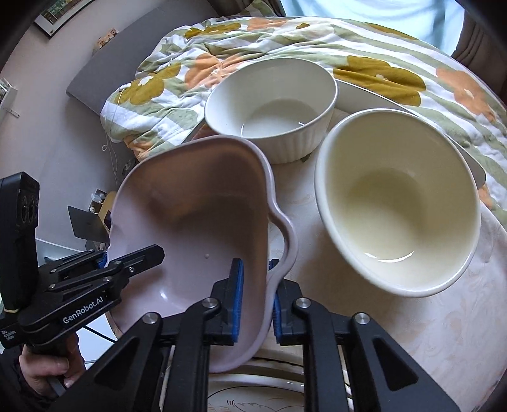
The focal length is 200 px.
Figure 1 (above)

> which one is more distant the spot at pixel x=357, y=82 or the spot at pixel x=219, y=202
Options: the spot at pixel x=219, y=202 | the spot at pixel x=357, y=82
the spot at pixel x=357, y=82
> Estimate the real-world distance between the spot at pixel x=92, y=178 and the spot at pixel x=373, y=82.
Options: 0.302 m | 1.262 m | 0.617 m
1.262 m
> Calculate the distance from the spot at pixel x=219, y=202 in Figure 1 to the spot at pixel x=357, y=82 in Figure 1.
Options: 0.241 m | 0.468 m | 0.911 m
0.468 m
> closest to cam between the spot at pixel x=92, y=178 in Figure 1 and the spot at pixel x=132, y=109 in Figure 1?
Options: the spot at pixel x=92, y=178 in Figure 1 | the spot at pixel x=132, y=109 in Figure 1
the spot at pixel x=132, y=109 in Figure 1
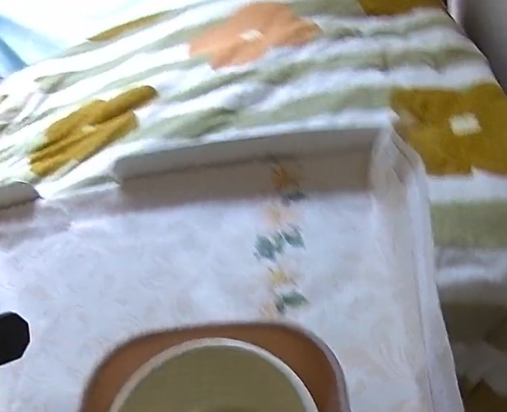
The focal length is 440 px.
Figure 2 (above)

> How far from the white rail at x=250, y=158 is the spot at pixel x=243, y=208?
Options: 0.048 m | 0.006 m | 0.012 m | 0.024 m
0.048 m
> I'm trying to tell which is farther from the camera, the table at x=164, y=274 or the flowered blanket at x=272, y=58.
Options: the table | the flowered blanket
the flowered blanket
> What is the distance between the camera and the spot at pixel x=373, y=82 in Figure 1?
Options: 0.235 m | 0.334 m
0.334 m
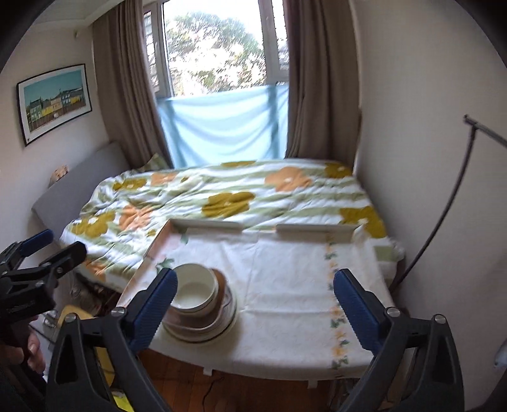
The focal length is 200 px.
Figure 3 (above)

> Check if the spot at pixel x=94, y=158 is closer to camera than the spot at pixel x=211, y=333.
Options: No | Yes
No
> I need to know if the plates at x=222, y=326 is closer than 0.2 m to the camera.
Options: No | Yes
No
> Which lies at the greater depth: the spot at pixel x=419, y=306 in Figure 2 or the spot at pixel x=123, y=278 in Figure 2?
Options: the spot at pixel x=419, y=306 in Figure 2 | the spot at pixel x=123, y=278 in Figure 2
the spot at pixel x=123, y=278 in Figure 2
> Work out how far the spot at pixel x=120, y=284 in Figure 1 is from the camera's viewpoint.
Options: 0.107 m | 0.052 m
0.107 m
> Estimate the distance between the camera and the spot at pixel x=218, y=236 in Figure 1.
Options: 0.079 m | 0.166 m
0.166 m
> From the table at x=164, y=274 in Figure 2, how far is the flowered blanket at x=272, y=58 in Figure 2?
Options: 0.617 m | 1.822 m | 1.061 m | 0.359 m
0.617 m
